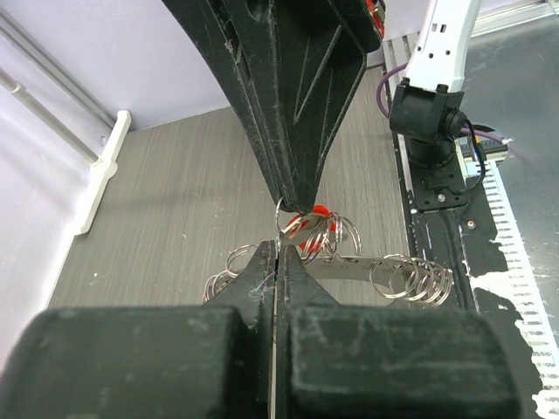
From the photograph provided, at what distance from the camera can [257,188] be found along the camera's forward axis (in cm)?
63.9

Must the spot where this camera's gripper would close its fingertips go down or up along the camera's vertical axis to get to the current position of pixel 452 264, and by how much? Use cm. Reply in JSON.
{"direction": "down", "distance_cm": 5.5}

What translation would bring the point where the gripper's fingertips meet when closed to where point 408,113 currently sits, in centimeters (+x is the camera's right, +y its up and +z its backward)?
(16.6, 14.2, -28.5)

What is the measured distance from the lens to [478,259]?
440 mm

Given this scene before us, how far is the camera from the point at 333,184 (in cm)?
58.3

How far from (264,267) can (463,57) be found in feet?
1.32

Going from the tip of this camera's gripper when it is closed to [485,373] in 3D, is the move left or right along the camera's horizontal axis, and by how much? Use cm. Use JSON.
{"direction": "right", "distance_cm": 2.1}

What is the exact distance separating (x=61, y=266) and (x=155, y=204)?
9.75 inches

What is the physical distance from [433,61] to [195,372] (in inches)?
17.91

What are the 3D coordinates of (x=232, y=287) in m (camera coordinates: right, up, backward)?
(-0.013, -0.021, -0.094)

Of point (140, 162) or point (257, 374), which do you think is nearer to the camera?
point (257, 374)

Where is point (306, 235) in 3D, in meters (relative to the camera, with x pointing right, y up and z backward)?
(0.011, -0.010, -0.149)

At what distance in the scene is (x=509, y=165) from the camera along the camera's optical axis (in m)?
0.49

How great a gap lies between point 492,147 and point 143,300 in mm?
623

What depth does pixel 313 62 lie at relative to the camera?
0.14 meters

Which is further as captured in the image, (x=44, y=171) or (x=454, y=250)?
(x=44, y=171)

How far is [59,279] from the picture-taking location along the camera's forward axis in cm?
71.4

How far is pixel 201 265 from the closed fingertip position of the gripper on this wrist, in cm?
47.6

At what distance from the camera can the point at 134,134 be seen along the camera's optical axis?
0.88 m

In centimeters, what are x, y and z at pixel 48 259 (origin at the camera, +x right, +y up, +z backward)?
(-49.9, -10.5, -72.9)

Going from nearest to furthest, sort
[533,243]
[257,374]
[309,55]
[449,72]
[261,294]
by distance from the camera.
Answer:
[257,374]
[261,294]
[309,55]
[449,72]
[533,243]

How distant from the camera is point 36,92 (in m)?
0.76

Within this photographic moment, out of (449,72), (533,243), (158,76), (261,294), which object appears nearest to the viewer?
(261,294)

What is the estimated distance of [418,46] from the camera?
40.7cm

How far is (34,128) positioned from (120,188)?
216mm

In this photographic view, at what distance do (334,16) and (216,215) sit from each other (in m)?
0.53
